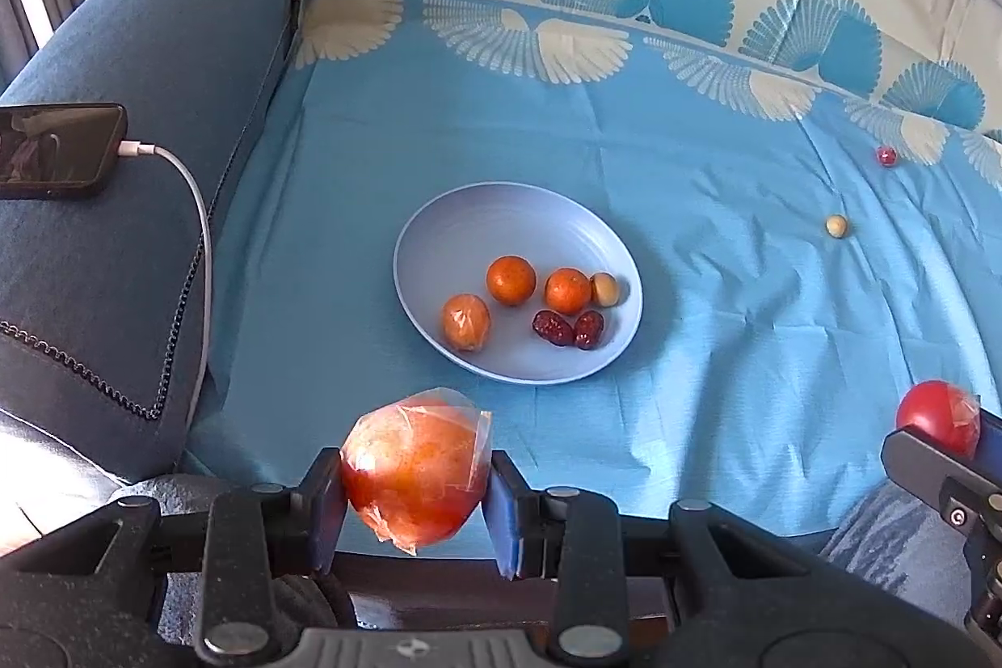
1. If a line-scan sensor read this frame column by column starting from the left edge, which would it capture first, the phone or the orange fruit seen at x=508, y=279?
The phone.
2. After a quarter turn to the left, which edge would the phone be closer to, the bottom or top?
Bottom.
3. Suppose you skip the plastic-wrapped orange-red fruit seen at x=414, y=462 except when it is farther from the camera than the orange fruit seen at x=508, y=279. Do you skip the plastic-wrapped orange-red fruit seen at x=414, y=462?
Yes.
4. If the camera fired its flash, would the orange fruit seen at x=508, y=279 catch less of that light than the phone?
Yes.
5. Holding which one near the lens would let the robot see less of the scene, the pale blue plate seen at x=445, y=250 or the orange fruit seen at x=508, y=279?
The pale blue plate.
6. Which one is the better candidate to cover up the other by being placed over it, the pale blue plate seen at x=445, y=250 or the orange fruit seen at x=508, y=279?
The pale blue plate.
